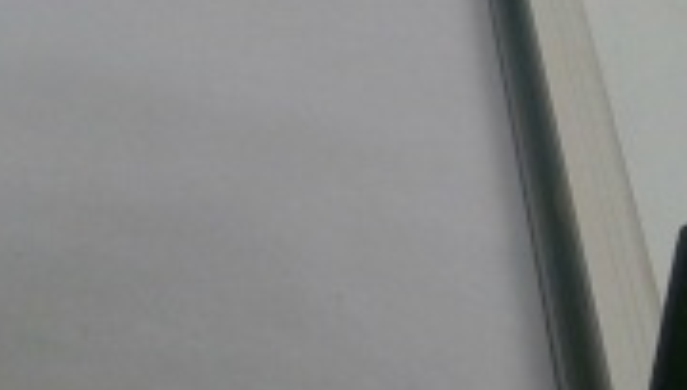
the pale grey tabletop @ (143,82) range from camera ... 6.3 in.
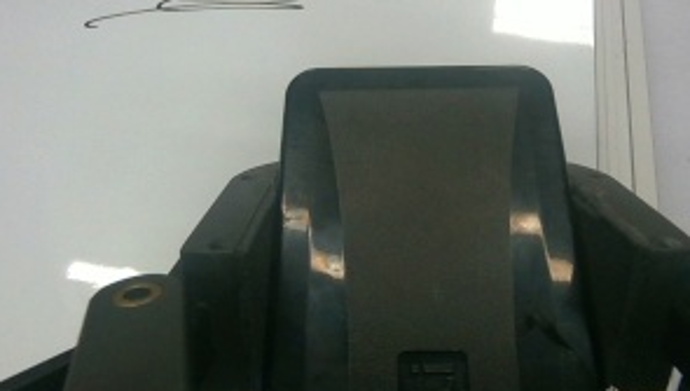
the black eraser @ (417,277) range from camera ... 2.9 in.
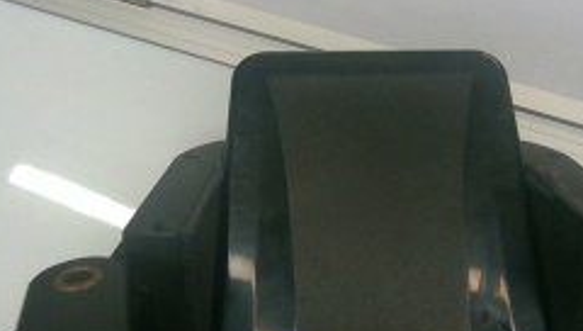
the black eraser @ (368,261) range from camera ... 3.0 in.
